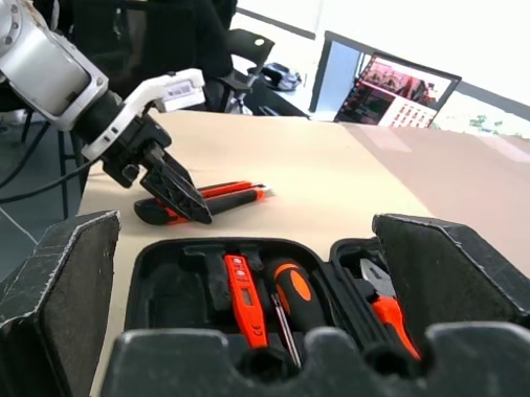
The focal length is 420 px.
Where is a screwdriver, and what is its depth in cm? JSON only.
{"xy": [300, 299], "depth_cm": 28.4}
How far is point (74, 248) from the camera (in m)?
0.072
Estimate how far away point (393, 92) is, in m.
1.002
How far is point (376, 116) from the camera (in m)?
1.041
